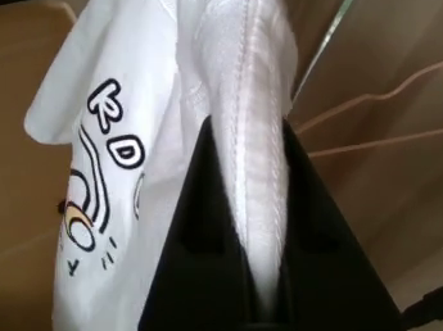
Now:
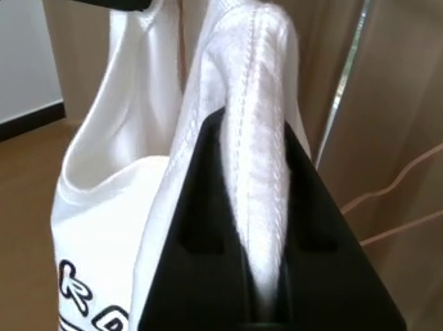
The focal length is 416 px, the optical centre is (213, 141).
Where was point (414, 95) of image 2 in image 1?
[422, 20]
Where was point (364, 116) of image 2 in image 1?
[365, 35]
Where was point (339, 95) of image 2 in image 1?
[345, 9]
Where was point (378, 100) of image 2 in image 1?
[383, 20]
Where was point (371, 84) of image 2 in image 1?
[381, 1]
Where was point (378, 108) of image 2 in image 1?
[381, 28]
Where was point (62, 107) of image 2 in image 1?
out of view
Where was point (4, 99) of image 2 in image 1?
out of view
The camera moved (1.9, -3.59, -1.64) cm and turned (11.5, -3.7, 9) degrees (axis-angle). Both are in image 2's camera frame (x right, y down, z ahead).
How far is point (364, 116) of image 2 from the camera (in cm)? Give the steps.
In image 1: (365, 35)
Lens distortion: small
Without the rotation = (365, 35) rotated by (-11.5, 3.7, -9) degrees = (378, 95)
Disparity in y = 95 - 116 = -21 px
Pixels from centre = 95 - 141 = -46 px
Depth = (focal length * move down - pixels from centre * move ahead) / disparity = (416 * (-3.59) - (-46) * (-1.64)) / (-21) = (-1493.44 - 75.44) / (-21) = -1568.88 / (-21) = 74.7 cm
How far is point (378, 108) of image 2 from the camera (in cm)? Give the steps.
In image 1: (381, 28)
Lens distortion: small
Without the rotation = (381, 28) rotated by (-11.5, 3.7, -9) degrees = (392, 86)
Disparity in y = 86 - 108 = -22 px
Pixels from centre = 86 - 141 = -55 px
Depth = (focal length * move down - pixels from centre * move ahead) / disparity = (416 * (-3.59) - (-55) * (-1.64)) / (-22) = (-1493.44 - 90.2) / (-22) = -1583.64 / (-22) = 72.0 cm
